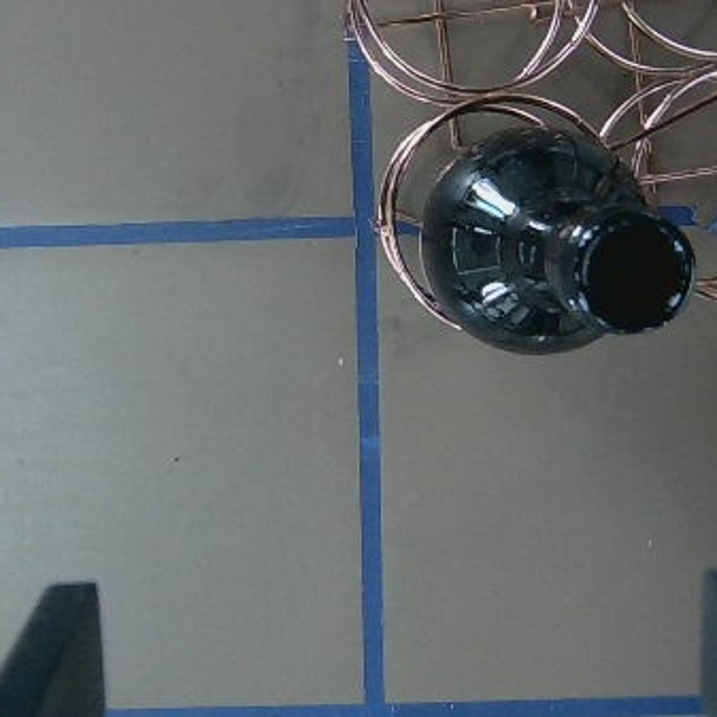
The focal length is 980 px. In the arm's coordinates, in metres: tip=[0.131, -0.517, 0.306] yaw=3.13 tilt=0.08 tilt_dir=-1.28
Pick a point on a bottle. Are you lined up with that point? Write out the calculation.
Bottle: at (509, 222)
Spot straight below the gripper: (365, 343)
Offset right in the image ≈ 0.039 m
Offset up in the image ≈ 0.059 m
Image right, in the arm's axes = (cos(yaw), sin(yaw)) = (cos(3.13), sin(3.13)) = (-1.000, 0.012)
Image up, in the arm's axes = (-sin(yaw), cos(yaw)) = (-0.012, -1.000)
Move = offset right × image right + offset up × image up = 0.039 × (-1.000, 0.012) + 0.059 × (-0.012, -1.000) = (-0.040, -0.059) m
Target = tip + move = (0.131, -0.517) + (-0.040, -0.059) = (0.091, -0.576) m
Distance to move = √((-0.040)² + (-0.059)²) = 0.071 m
Lined up (within 0.02 m)? 0.071 ≥ 0.02, so no
